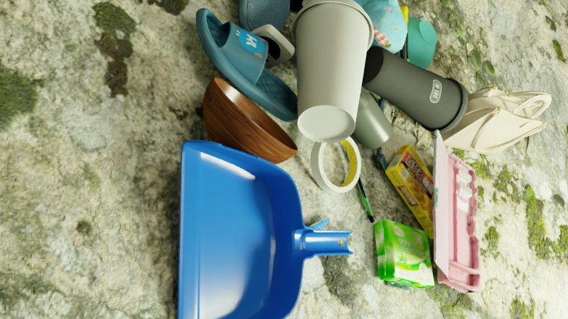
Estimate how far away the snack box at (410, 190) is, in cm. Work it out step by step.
Edge pixels: (387, 166), (434, 235)
True size parallel to the image plane ≈ 14.4 cm
Size in the image = √((434 - 387)² + (235 - 166)²) = 83 px
Focal length ≈ 670 px
Depth = focal length · true size / size in the image = 670 · 14.4 / 83 = 116.2 cm
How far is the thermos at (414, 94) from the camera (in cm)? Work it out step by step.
Edge pixels: (364, 68), (465, 113)
True size parallel to the image plane ≈ 19.4 cm
Size in the image = √((465 - 364)² + (113 - 68)²) = 111 px
Depth = focal length · true size / size in the image = 670 · 19.4 / 111 = 117.1 cm
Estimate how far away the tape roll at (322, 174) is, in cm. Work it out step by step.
Edge pixels: (346, 137), (346, 192)
True size parallel to the image plane ≈ 8.4 cm
Size in the image = 192 - 137 = 55 px
Depth = focal length · true size / size in the image = 670 · 8.4 / 55 = 102.3 cm
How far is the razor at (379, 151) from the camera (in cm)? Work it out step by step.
Edge pixels: (380, 98), (382, 170)
True size parallel to the image plane ≈ 12.4 cm
Size in the image = √((382 - 380)² + (170 - 98)²) = 72 px
Depth = focal length · true size / size in the image = 670 · 12.4 / 72 = 115.4 cm
